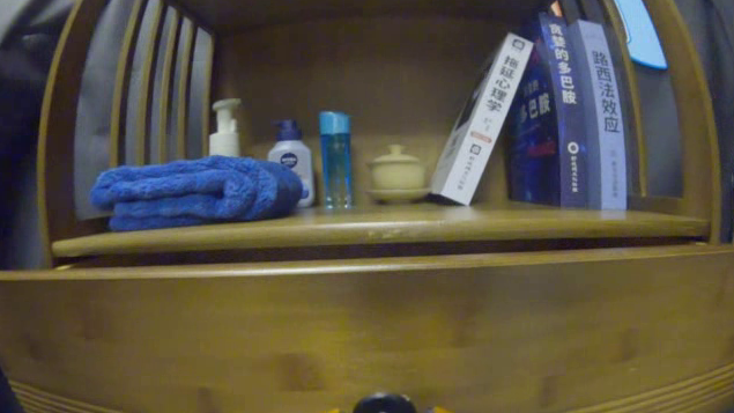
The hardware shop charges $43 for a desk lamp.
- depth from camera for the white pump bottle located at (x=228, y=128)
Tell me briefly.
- Somewhere near 51.6 centimetres.
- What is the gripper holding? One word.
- Nothing
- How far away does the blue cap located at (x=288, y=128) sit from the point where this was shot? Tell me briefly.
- 51.8 centimetres, roughly.
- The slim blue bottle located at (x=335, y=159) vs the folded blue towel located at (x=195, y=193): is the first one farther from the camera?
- Yes
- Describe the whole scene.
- A wooden shelf with slatted sides holds a folded blue towel, several bottles, a small cream lidded pot and some books. The books stand on the right, with a white one leaning over. Below the shelf is a wide, plain wooden panel.
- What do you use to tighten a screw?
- A screwdriver
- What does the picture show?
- It shows a wooden shelf with a blue towel, toiletry bottles, a lidded pot and books with Chinese titles.
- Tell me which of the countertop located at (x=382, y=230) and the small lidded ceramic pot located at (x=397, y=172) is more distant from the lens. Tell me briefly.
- Probably the small lidded ceramic pot.
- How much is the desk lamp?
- $43
